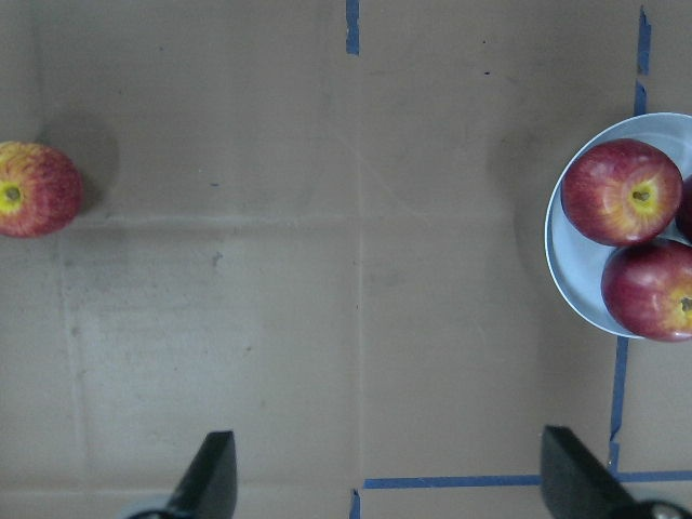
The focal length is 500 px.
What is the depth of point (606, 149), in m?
0.357
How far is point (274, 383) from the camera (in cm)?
43.6
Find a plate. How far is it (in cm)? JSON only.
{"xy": [575, 258], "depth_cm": 41.7}
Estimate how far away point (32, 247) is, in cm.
41.6
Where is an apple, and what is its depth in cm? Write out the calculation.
Pixel: (623, 186)
Opposite edges: (584, 154), (661, 231)
Span in the image = √((661 - 584)² + (231 - 154)²) = 109 px
True span ≈ 7.6 cm
Distance = focal length × true span / span in the image = 500 × 7.6 / 109 = 34.9 cm
